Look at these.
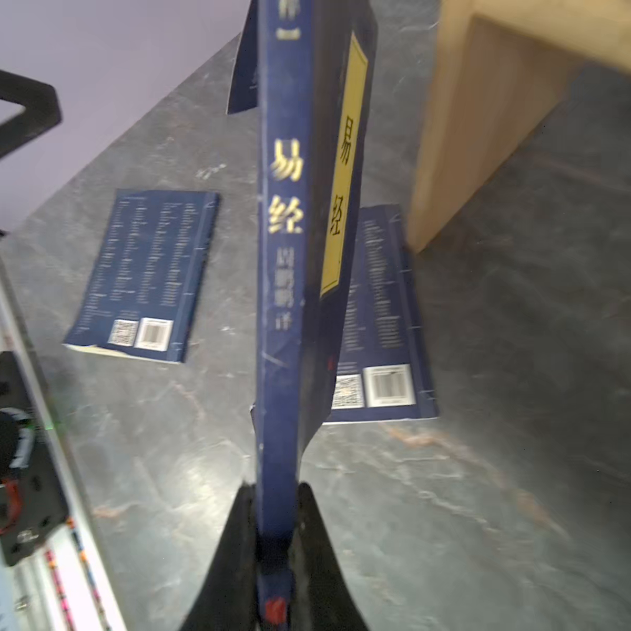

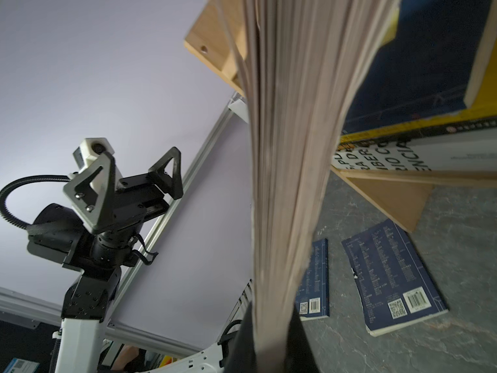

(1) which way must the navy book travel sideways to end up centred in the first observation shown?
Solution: right
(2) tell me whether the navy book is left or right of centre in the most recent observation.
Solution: right
